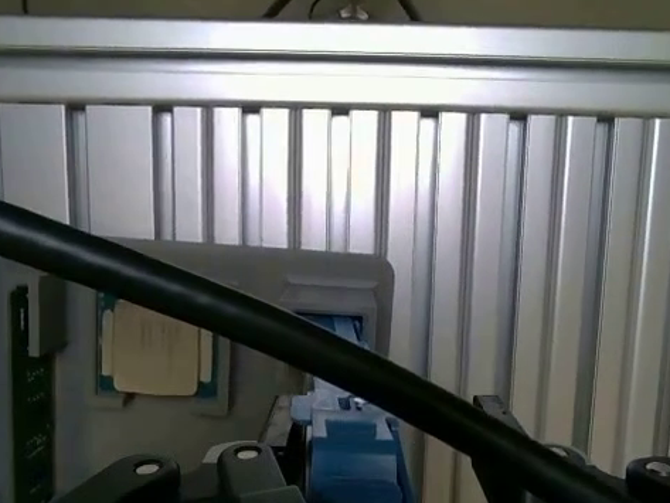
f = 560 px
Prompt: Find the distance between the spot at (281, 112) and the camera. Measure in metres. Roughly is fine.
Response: about 0.25 metres

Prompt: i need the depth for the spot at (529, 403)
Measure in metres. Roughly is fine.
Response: about 0.26 metres

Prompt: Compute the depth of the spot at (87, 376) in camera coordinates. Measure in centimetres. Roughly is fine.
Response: about 26 centimetres

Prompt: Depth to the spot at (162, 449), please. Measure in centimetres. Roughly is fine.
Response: about 26 centimetres

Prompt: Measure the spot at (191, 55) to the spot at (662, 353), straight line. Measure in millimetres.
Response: about 257 millimetres

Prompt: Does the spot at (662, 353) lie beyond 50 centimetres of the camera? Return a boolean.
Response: false

